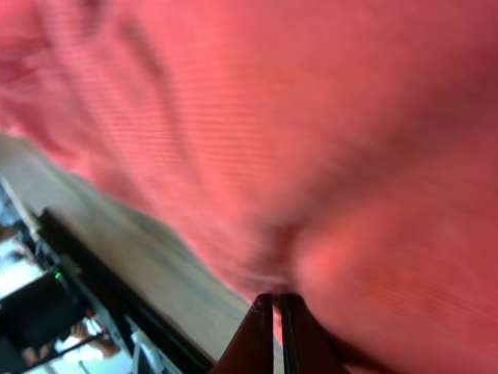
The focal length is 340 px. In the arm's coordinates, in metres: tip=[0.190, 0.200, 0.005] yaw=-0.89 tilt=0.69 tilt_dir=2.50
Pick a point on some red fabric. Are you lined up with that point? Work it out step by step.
Red fabric: at (364, 143)
Spot straight below the gripper: (312, 279)
Gap right in the picture ≈ 0.008 m
Gap up in the picture ≈ 0.048 m
Picture right, in the arm's axes = (cos(yaw), sin(yaw)) = (cos(-0.89), sin(-0.89)) = (0.629, -0.777)
Picture up, in the arm's axes = (-sin(yaw), cos(yaw)) = (0.777, 0.629)
Move = gap right × picture right + gap up × picture up = 0.008 × (0.629, -0.777) + 0.048 × (0.777, 0.629) = (0.042, 0.024) m
New position = tip + move = (0.190, 0.200) + (0.042, 0.024) = (0.232, 0.224) m
Distance to move = √(0.042² + 0.024²) = 0.048 m
Lined up (within 0.02 m)? 0.048 ≥ 0.02, so no
